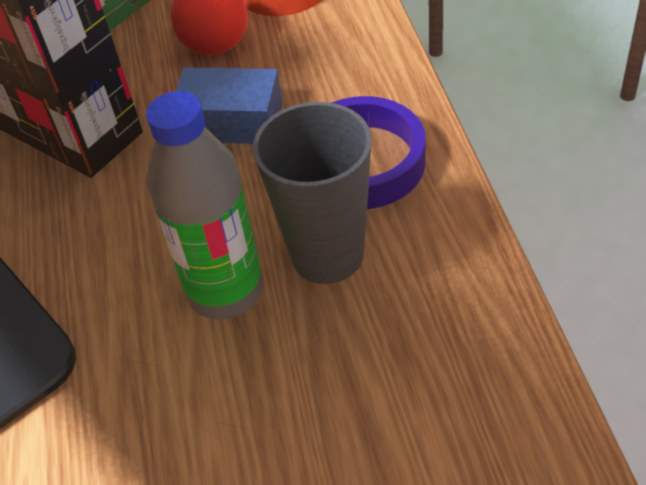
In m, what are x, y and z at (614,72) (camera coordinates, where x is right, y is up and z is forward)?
(0.555, 0.324, 1.754)

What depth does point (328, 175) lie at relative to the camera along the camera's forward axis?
2.000 feet

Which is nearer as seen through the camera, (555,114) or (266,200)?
(266,200)

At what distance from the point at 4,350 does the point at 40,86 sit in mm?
185

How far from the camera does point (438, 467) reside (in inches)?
20.69

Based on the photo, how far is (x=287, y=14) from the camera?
31.82 inches

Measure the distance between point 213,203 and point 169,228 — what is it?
0.036 metres

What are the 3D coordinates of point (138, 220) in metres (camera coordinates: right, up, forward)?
(-0.134, 0.016, 0.669)

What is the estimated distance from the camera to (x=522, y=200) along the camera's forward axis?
1.571m

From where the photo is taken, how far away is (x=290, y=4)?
80.0 centimetres

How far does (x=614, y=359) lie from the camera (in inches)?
53.44

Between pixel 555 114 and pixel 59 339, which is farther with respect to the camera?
pixel 555 114

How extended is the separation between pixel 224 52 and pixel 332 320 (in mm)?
287

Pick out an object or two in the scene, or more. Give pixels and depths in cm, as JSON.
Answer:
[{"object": "block", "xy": [234, 99], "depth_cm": 69.2}, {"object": "bottle", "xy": [202, 209], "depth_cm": 52.4}]

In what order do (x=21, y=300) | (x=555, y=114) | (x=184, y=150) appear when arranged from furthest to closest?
1. (x=555, y=114)
2. (x=21, y=300)
3. (x=184, y=150)

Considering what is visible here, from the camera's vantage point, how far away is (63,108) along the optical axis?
2.120ft

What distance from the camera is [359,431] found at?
1.787 feet

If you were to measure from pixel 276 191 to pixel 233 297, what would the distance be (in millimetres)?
85
